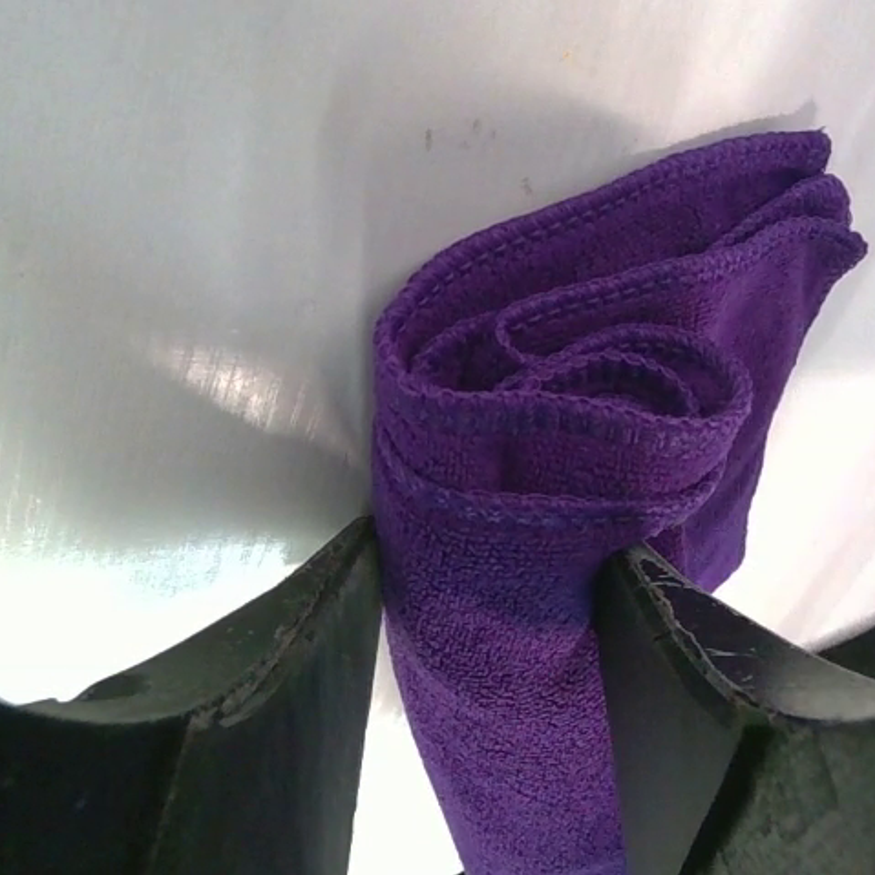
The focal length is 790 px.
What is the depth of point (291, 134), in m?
0.100
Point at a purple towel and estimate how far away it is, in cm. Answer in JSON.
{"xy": [589, 338], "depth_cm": 14.1}
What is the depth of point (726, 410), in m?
0.143
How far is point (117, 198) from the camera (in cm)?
9.0
